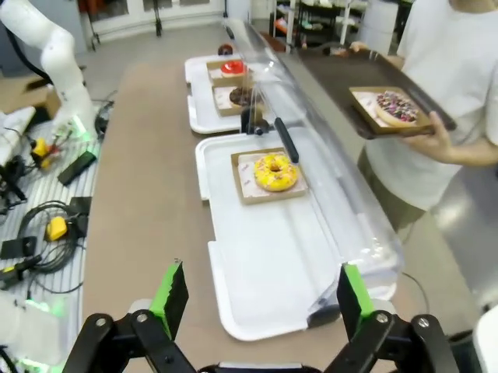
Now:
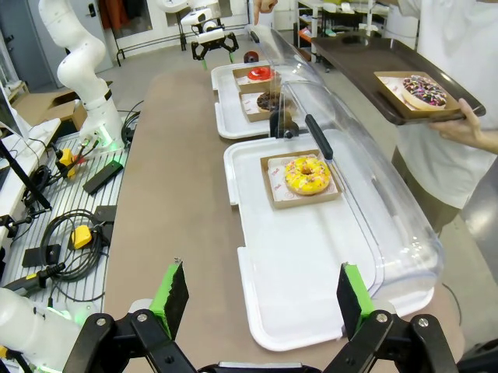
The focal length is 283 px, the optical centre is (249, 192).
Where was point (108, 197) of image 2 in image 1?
[82, 188]
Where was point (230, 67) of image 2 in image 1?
[204, 60]
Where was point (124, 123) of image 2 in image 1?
[97, 112]
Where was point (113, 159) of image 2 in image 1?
[87, 150]
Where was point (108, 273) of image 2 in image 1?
[85, 266]
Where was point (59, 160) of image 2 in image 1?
[33, 150]
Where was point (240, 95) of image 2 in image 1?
[213, 88]
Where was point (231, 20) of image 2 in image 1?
[208, 7]
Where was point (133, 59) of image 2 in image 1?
[108, 43]
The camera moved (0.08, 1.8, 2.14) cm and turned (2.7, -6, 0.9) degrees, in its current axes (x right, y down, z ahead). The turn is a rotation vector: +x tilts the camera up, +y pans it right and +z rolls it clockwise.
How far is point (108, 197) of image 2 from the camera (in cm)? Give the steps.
Same point in image 1: (82, 188)
Lens distortion: too large to triangulate
Depth ≈ 80.8 cm
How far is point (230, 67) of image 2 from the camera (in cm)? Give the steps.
Same point in image 1: (204, 60)
Lens distortion: too large to triangulate
Depth ≈ 96.9 cm
